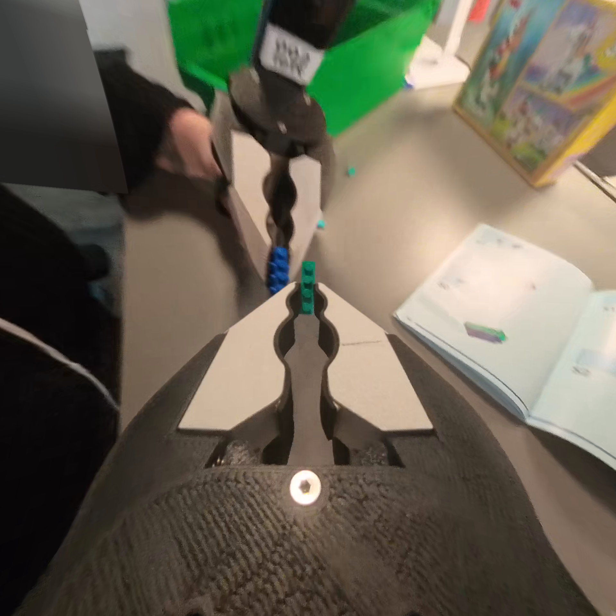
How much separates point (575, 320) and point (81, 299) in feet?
1.469

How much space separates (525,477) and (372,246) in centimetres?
22.5

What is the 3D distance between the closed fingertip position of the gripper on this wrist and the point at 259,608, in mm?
129

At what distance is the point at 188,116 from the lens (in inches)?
9.67

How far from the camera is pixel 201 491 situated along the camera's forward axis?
4.9 cm

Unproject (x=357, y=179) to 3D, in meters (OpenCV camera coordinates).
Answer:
(0.062, -0.160, 0.323)

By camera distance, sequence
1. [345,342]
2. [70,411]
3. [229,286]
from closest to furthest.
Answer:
[345,342], [70,411], [229,286]

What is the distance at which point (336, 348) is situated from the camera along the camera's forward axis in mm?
89

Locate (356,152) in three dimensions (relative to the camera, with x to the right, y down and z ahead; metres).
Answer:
(0.066, -0.209, 0.349)

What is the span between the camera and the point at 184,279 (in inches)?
9.68

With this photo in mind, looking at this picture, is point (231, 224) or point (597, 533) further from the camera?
point (231, 224)

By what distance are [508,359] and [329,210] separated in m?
0.224

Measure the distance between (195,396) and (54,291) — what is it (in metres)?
0.215

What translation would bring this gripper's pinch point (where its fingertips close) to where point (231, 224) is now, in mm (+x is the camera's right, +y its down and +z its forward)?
(-83, -77, 126)

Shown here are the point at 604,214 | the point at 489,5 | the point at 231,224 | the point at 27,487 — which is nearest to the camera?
the point at 27,487

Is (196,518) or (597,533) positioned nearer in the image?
(196,518)

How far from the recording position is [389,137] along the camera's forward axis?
1.209 ft

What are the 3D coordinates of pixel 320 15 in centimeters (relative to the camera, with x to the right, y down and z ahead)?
(0.7, -16.7, 14.8)

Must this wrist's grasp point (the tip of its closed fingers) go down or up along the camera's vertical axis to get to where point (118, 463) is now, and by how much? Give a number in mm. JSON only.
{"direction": "down", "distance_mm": 48}

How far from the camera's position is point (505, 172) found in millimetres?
344

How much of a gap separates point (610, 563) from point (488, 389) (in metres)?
0.115

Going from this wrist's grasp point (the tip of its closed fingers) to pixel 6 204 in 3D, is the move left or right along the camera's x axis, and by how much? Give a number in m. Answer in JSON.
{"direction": "left", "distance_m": 0.228}

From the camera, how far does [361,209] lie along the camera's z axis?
0.300 m

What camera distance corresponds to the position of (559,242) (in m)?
0.291

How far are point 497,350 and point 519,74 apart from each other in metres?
0.348

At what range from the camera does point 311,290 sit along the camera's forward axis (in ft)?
0.472
